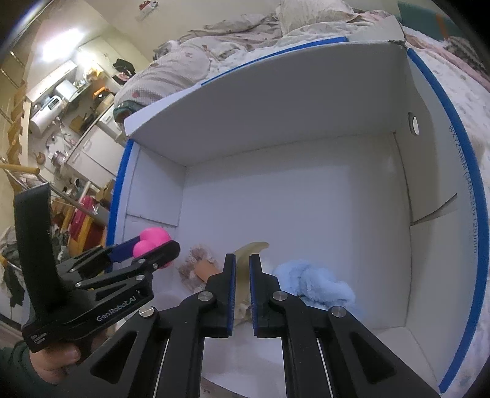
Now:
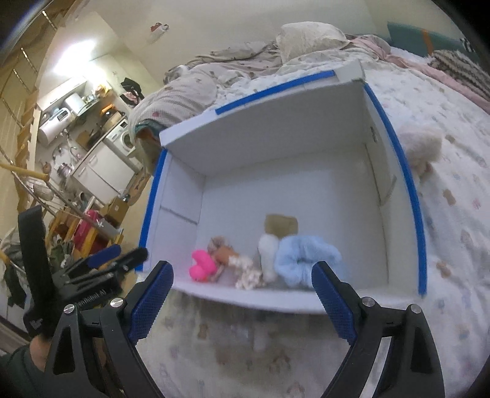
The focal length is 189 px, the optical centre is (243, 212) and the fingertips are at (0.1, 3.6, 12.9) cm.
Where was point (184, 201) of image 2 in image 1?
[158, 202]
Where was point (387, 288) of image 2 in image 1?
[402, 331]
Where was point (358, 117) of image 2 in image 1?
[391, 96]
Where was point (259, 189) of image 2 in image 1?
[250, 187]
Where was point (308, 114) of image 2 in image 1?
[321, 87]
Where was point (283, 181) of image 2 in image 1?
[281, 177]
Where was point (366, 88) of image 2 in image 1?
[409, 53]
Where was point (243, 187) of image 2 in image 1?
[230, 183]
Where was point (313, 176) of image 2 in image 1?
[321, 171]
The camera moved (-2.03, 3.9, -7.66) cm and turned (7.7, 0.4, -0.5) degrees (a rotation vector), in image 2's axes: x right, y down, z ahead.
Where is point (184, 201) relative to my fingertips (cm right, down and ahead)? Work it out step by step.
In image 1: (158, 202)
Lens distortion: too large to triangulate
Depth: about 34.3 cm
Right of the camera: about -11.1 cm
Down from the camera: about -2.0 cm
Offset = (right, down, depth) - fingertips = (-11.1, -2.0, 34.3) - (0.1, 3.6, 12.9) = (-11.2, -5.6, 21.4) cm
Would the fingertips close on that exact spot? no
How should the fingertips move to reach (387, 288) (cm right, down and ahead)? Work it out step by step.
In image 1: (402, 331)
Lens distortion: too large to triangulate
Depth: about 16.5 cm
Right of the camera: about 17.5 cm
Down from the camera: about 9.3 cm
Offset = (right, down, depth) - fingertips = (17.5, 9.3, 16.5) - (0.1, 3.6, 12.9) = (17.4, 5.7, 3.6) cm
Would the fingertips close on that exact spot? no
